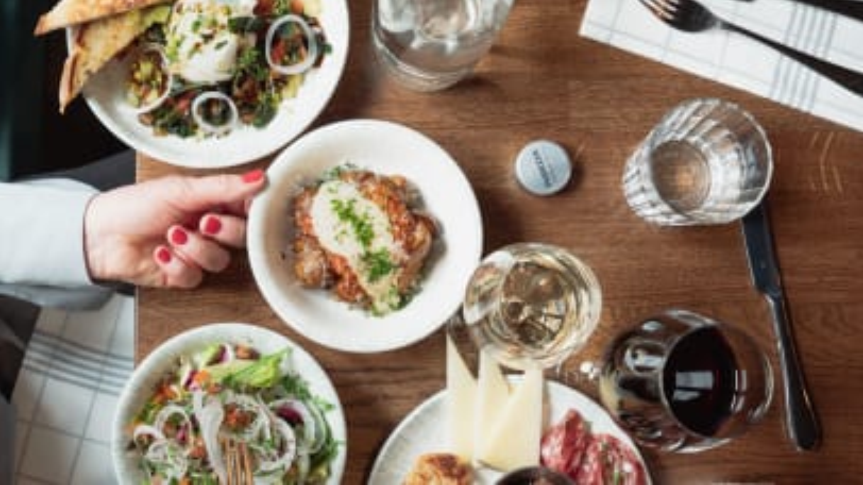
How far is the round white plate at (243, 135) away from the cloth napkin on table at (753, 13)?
14.3in
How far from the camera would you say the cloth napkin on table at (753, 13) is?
38.1in
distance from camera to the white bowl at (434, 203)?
37.0in
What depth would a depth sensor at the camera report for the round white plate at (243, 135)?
37.3in
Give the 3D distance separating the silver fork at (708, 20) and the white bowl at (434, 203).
9.1in
